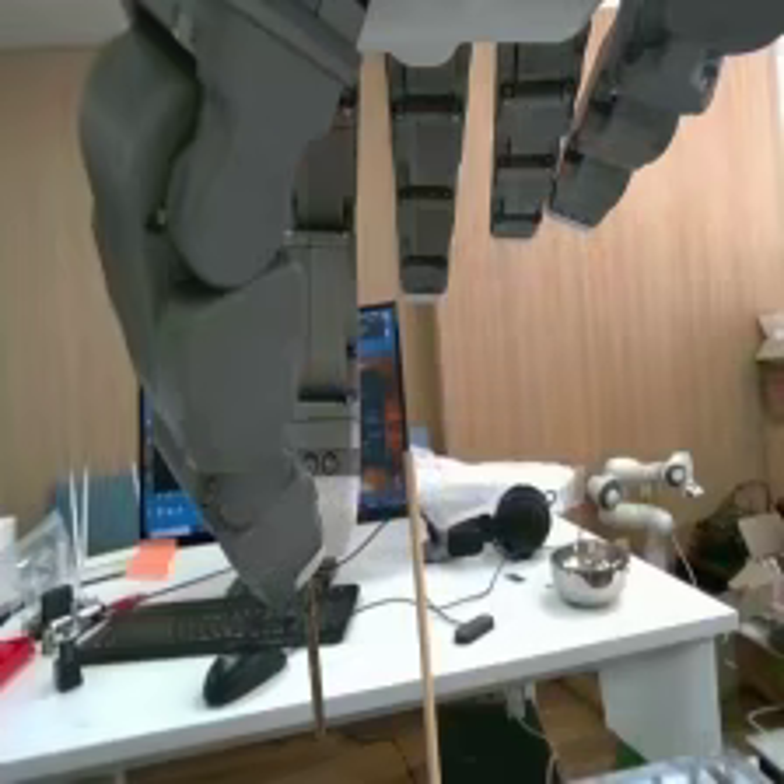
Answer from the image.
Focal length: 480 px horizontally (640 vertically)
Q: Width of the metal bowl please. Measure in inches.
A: 3.8
